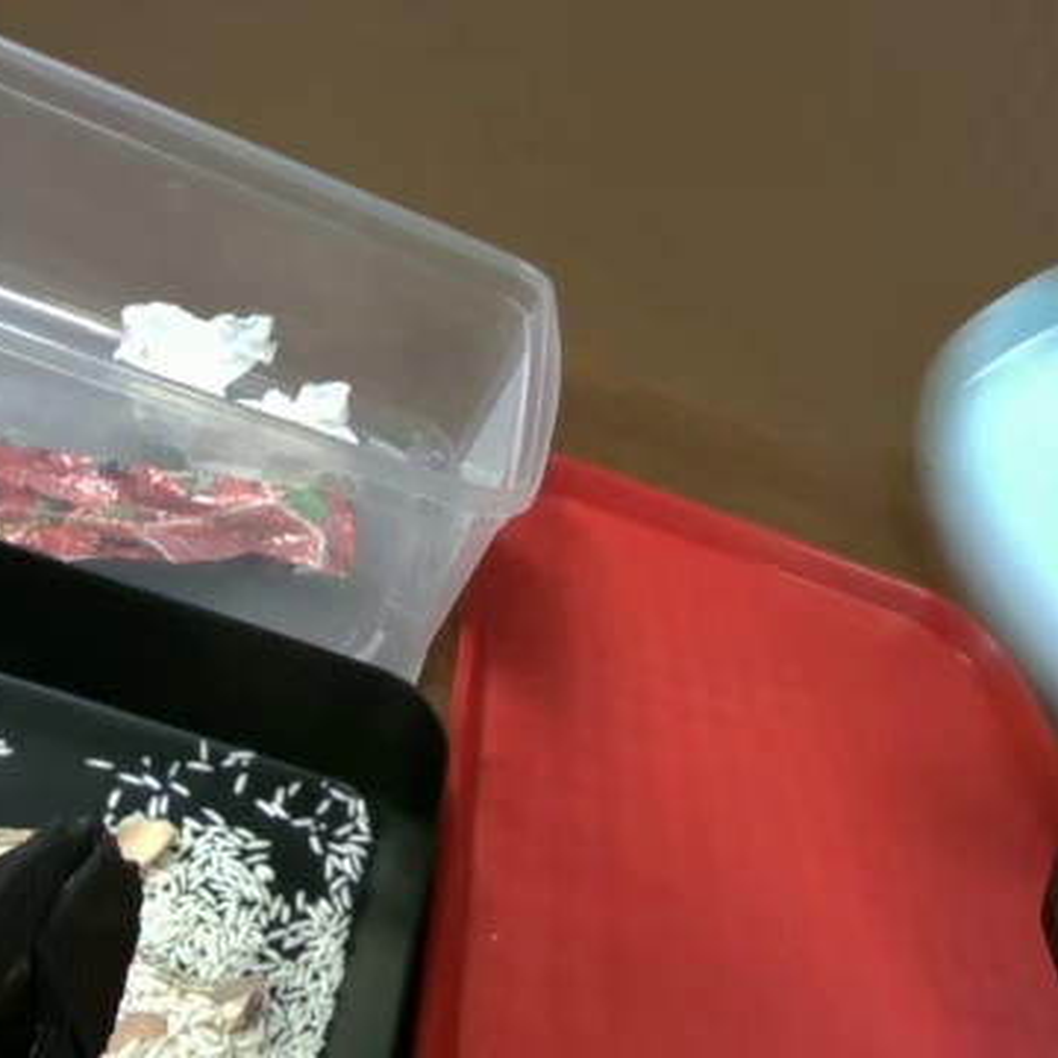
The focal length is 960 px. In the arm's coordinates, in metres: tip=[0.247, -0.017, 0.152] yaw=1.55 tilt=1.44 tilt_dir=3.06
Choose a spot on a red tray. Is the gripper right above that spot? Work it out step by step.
Red tray: pixel (762, 794)
Going straight down, the gripper lands: below the picture
Error right in the picture ≈ 0.145 m
Error up in the picture ≈ 0.183 m
Picture right, in the arm's axes = (cos(yaw), sin(yaw)) = (cos(1.55), sin(1.55)) = (0.021, 1.000)
Picture up, in the arm's axes = (-sin(yaw), cos(yaw)) = (-1.000, 0.021)
Move = error right × picture right + error up × picture up = 0.145 × (0.021, 1.000) + 0.183 × (-1.000, 0.021) = (-0.180, 0.149) m
Goal = tip + move = (0.247, -0.017) + (-0.180, 0.149) = (0.067, 0.132) m
Length of the move = √((-0.180)² + 0.149²) = 0.234 m
Lined up (within 0.02 m)? 0.234 ≥ 0.02, so no
